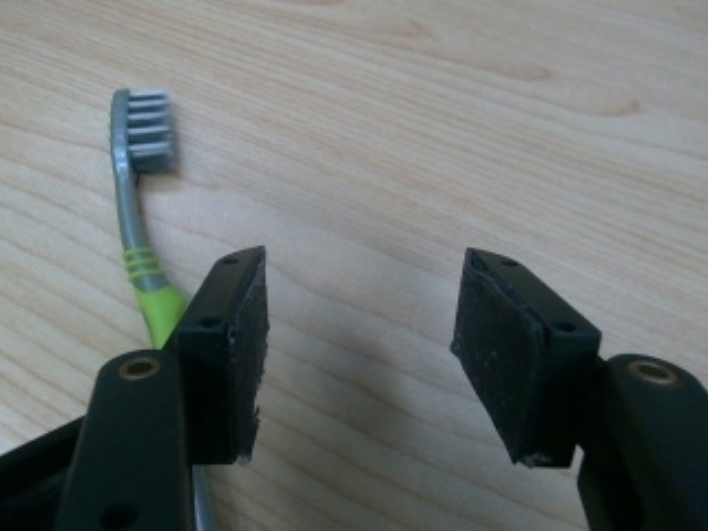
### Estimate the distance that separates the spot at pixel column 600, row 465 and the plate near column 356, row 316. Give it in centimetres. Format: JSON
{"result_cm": null}

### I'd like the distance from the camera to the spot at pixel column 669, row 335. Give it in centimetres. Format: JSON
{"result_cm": 14.6}

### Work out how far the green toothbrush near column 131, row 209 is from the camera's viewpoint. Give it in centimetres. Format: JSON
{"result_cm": 13.1}

